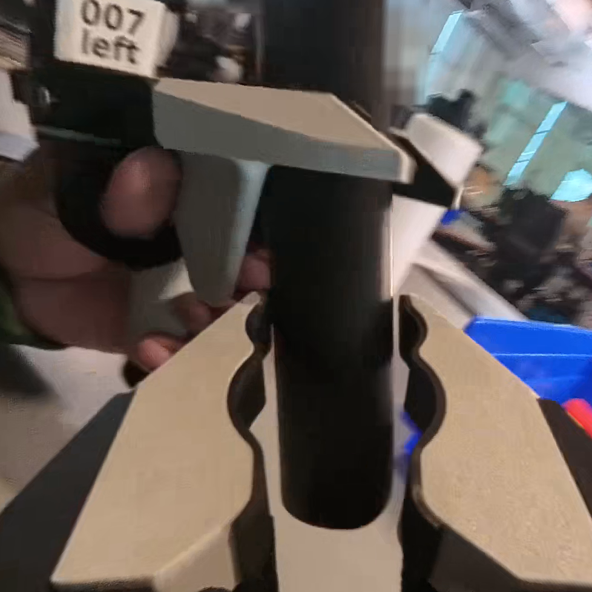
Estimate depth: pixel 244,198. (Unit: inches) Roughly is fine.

Approximately 5 in

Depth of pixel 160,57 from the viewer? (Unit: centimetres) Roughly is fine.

Approximately 23 cm

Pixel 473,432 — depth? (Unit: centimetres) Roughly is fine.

Approximately 8 cm

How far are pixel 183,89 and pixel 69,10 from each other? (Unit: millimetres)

Approximately 104 mm

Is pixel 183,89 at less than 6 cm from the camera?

No

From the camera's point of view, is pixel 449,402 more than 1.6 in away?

Yes

